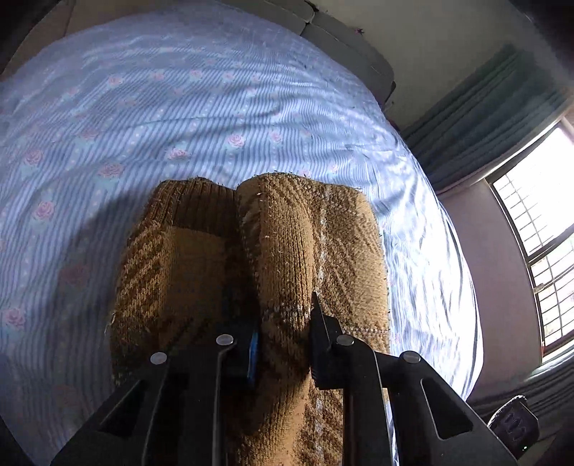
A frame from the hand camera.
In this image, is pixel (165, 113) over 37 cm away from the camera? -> No
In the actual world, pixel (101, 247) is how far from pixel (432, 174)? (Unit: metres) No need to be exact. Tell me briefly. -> From pixel (101, 247) to pixel (432, 174) it is 2.18 m.
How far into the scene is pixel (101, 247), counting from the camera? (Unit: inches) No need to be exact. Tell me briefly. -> In this image, the depth of pixel (101, 247) is roughly 5 in.
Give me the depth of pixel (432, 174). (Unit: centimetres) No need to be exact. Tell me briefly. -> In camera coordinates, pixel (432, 174) has a depth of 160 cm.
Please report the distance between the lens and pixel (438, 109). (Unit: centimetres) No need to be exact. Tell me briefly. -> The z-distance from the camera to pixel (438, 109) is 155 cm.
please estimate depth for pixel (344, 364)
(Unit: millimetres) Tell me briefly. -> The distance between the lens and pixel (344, 364) is 69 mm.
